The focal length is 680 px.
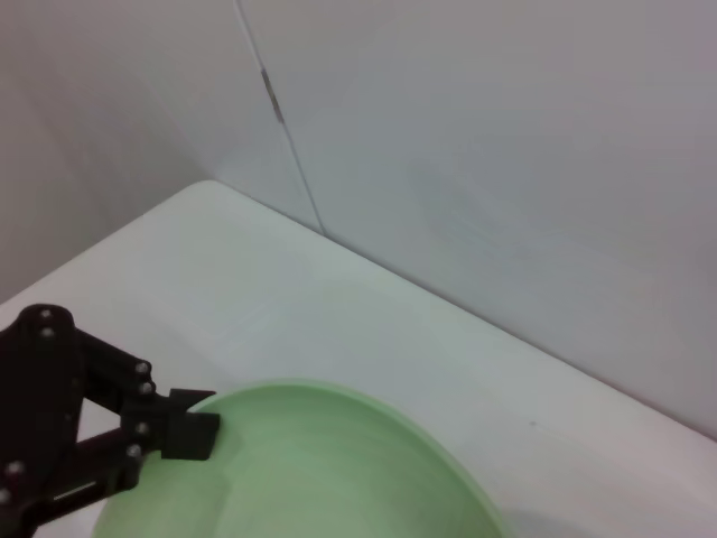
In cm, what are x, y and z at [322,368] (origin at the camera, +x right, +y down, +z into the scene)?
(-3.3, 7.3, 50.3)

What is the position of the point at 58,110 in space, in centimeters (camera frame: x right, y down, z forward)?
(-49.4, -25.7, 110.1)

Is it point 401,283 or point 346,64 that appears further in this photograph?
point 401,283

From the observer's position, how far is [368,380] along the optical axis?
0.483m

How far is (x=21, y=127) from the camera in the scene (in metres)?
1.281

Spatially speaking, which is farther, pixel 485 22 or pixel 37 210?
pixel 37 210

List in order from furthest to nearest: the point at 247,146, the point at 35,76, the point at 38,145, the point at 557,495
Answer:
the point at 38,145, the point at 35,76, the point at 247,146, the point at 557,495

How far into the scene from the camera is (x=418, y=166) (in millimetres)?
436

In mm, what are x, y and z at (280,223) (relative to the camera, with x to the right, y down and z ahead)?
(-83, -46, 660)

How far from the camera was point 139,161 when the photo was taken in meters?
0.939

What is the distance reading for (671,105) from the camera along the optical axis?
0.899ft

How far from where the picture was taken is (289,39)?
453 millimetres

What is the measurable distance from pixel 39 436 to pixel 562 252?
28.3 cm

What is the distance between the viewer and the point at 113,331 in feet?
1.951

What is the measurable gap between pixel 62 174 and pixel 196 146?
766 millimetres

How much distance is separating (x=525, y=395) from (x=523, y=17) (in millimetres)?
243

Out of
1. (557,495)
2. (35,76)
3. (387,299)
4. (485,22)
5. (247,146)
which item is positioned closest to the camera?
(485,22)

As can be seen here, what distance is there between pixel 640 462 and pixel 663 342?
7.4 centimetres

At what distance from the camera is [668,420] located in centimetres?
40.8

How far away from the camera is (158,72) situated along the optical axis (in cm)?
66.8

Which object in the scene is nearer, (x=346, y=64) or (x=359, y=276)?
(x=346, y=64)

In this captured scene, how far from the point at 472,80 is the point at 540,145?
0.159 ft

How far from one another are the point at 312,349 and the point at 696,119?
327 millimetres
